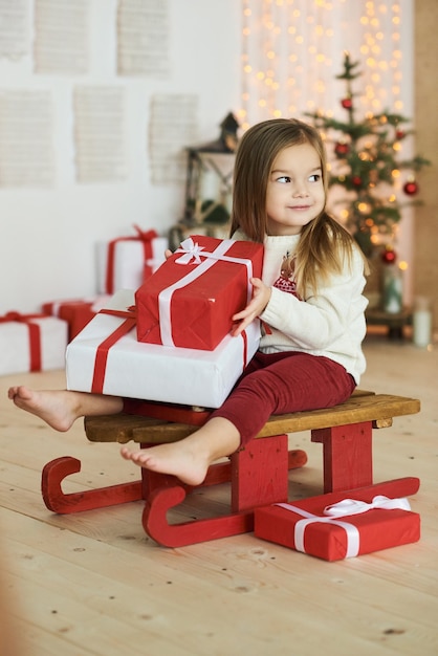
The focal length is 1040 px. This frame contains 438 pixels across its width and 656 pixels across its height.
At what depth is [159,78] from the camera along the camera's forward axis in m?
4.45

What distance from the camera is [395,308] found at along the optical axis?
4461 mm

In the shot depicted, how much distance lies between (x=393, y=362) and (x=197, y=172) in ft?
3.98

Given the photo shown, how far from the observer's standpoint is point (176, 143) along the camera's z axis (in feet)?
14.9

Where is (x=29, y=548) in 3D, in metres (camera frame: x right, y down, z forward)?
(-0.35, 0.41, 1.93)

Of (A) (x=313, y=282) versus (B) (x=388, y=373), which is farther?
(B) (x=388, y=373)

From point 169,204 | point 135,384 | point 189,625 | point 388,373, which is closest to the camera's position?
point 189,625

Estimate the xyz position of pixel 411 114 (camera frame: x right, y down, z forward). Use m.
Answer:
(0.89, -0.99, 4.83)

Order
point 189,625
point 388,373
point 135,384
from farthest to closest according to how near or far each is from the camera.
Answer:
point 388,373 → point 135,384 → point 189,625

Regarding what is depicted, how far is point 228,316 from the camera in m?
2.04

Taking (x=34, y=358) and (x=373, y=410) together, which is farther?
(x=34, y=358)

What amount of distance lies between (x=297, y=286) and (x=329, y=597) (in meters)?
0.72

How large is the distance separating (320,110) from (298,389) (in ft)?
9.52

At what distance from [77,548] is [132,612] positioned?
33cm

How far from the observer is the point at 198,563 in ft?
6.04

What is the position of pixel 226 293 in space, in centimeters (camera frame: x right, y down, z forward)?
(2, -7, 200)

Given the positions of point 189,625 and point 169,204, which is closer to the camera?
point 189,625

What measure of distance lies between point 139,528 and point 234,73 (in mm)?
3039

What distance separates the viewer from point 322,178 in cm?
227

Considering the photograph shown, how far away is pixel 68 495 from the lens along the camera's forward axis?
84.0 inches

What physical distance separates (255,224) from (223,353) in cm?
41

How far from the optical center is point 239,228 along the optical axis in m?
2.37

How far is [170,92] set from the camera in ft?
14.7
